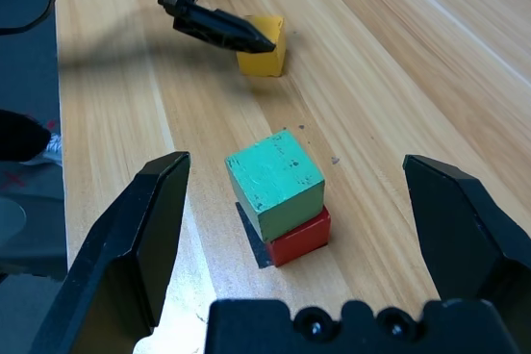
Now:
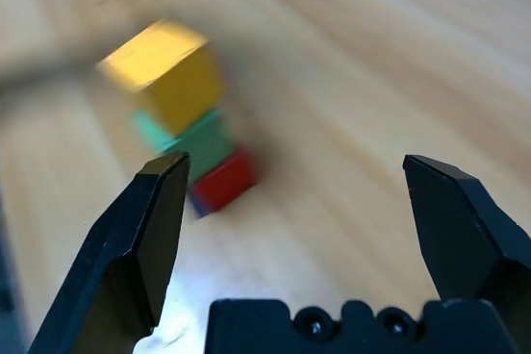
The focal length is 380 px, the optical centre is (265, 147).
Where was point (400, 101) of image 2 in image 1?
[508, 188]
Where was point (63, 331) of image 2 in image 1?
on the gripper
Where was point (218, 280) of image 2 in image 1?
hidden
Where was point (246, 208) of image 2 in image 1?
[318, 267]
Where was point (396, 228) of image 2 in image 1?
hidden
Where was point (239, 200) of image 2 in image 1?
[311, 255]
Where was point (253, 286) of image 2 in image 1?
out of view
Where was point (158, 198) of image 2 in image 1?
on the gripper
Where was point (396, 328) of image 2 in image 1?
on the gripper
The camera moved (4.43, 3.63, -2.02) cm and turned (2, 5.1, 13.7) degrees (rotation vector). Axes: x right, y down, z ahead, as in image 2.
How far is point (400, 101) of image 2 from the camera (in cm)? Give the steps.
In image 1: (508, 188)
Lens distortion: small
Without the rotation = (508, 188) rotated by (-2, -5.1, -13.7) degrees = (468, 147)
Parallax in x = 468 − 400 = 68 px
Pixels from centre = 468 − 265 = 203 px
Depth = (focal length × move right − pixels from centre × move ahead) ÷ parallax = (380 × 4.43 − 203 × (-2.02)) ÷ 68 = (1683.4 − (-410.06)) ÷ 68 = 2093.46 ÷ 68 = 30.8 cm
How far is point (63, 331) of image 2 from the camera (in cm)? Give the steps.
In image 1: it moves with the camera, so can't triangulate
Estimated depth ≈ 6.4 cm
